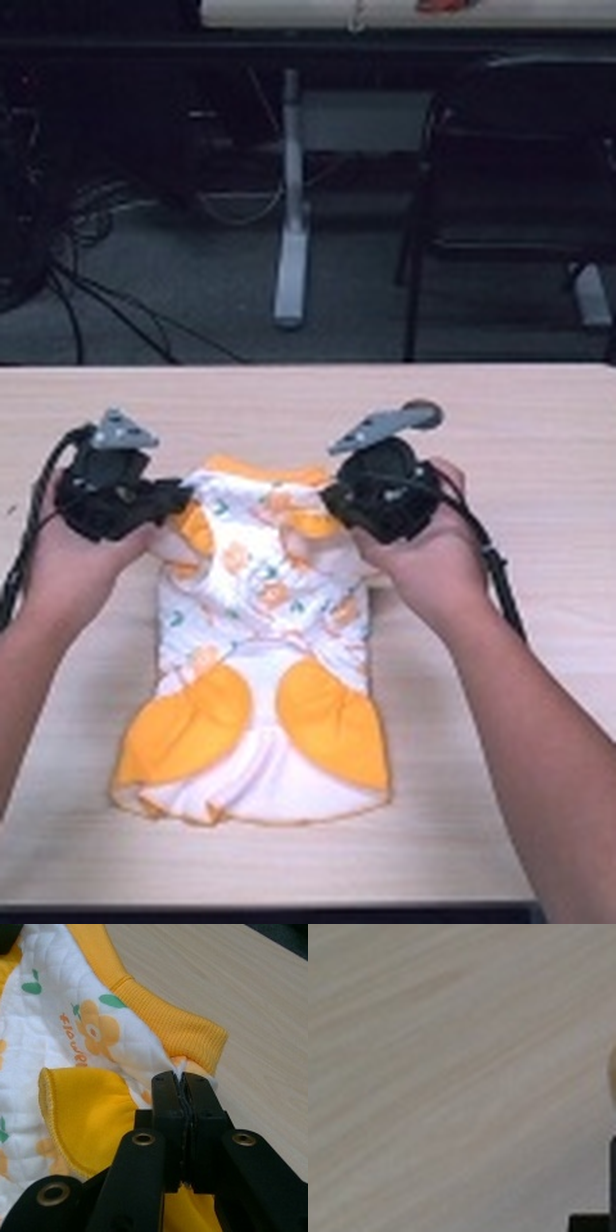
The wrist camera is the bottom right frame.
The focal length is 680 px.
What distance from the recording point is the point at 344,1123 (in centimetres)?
24.5

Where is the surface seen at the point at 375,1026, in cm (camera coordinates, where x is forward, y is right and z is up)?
(27.0, -3.0, 1.8)

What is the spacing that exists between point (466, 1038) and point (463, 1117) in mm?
35

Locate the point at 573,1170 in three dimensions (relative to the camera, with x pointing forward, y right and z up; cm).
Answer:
(21.6, 3.5, -2.9)

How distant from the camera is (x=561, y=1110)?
231 millimetres

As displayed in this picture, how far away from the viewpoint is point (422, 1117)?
9.46 inches

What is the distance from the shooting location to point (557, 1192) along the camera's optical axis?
0.212m

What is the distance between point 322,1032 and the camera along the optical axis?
273 mm

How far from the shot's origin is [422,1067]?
0.254 meters

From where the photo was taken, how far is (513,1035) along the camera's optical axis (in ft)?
0.836

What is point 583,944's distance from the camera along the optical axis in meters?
0.278

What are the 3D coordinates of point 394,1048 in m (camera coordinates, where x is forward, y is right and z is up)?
(0.262, -0.023, 0.010)

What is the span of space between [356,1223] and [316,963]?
12.0cm

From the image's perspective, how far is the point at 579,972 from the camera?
269 millimetres
